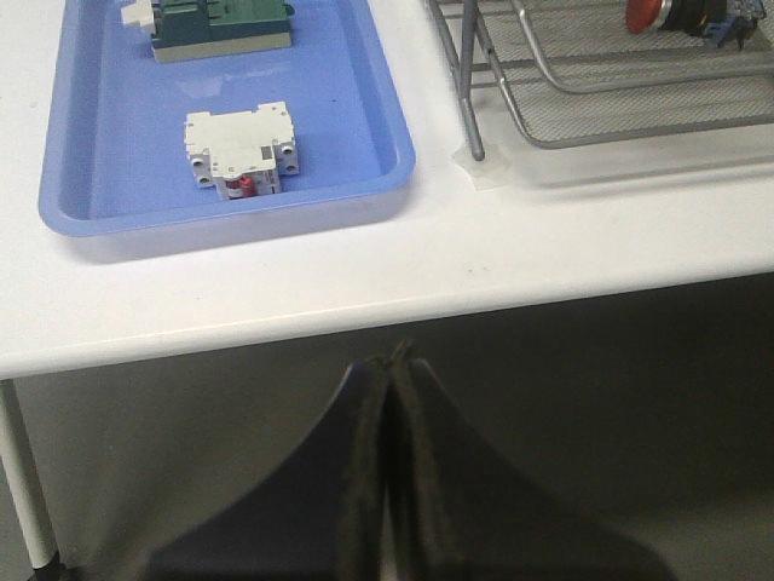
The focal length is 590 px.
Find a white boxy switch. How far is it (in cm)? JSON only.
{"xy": [238, 149], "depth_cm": 41.6}
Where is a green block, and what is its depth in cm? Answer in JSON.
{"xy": [224, 27], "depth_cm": 50.5}
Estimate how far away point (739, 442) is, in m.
1.050
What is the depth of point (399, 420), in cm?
10.1
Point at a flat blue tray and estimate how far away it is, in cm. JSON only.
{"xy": [108, 133], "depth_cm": 47.1}
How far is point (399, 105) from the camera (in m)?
0.457
